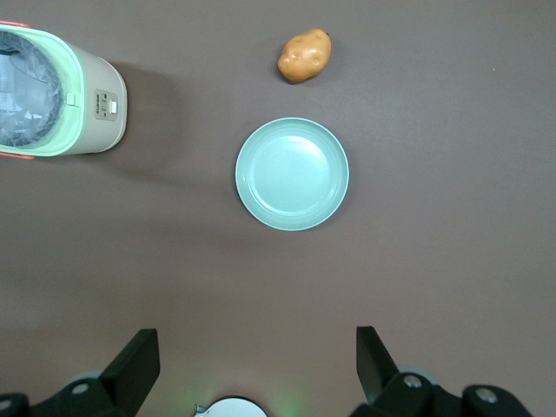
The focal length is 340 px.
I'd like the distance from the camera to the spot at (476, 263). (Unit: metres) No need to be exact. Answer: 0.63 m
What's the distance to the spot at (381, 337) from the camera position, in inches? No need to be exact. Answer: 26 in
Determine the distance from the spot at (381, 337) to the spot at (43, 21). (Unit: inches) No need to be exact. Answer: 33 in
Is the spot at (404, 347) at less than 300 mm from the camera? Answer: no
